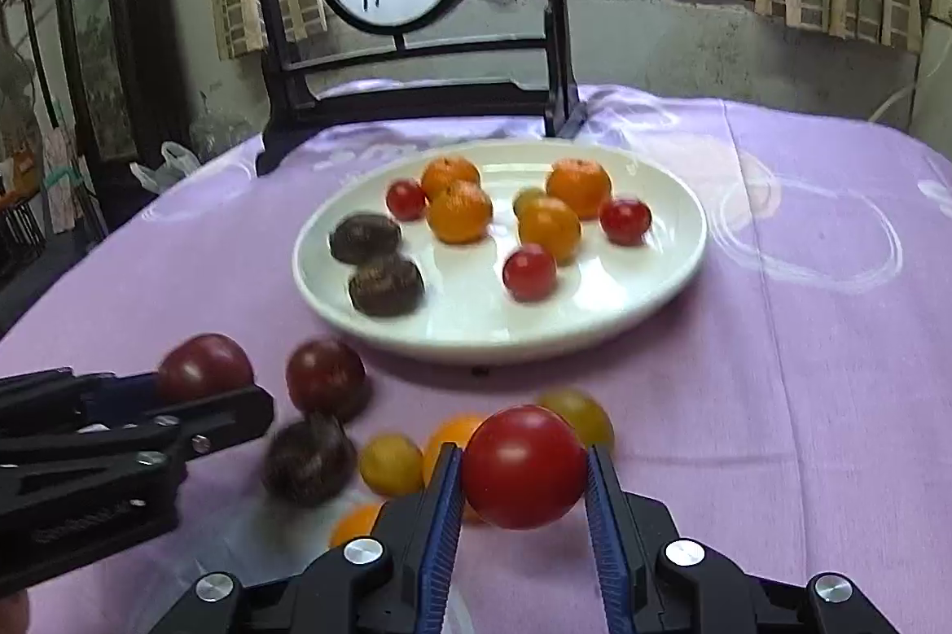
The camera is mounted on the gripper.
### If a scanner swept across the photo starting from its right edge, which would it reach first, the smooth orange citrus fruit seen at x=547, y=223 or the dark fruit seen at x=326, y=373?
the smooth orange citrus fruit

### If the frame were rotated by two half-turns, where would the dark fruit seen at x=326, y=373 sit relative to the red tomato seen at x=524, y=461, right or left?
left

